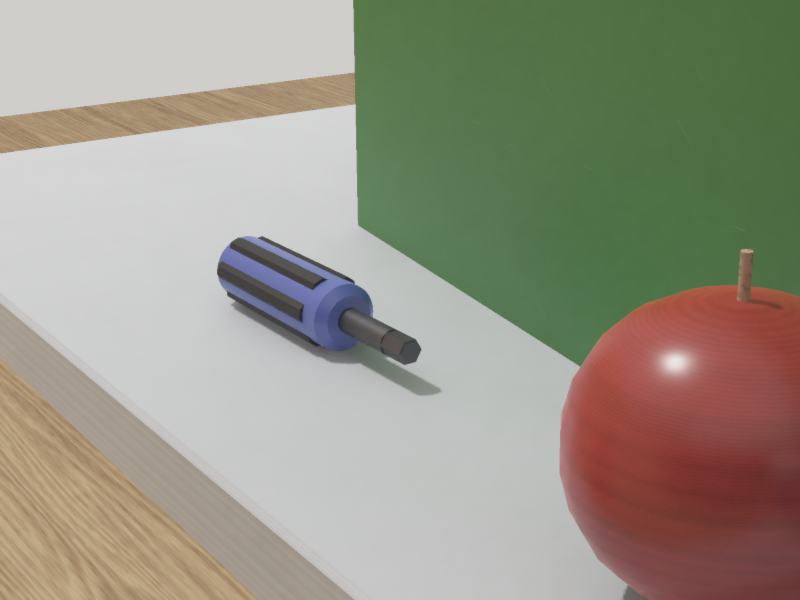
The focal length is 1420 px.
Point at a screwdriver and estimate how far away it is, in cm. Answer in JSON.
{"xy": [307, 298], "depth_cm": 44.0}
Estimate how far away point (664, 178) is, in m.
0.38
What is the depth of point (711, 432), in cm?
26.0
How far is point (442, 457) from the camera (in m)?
0.37
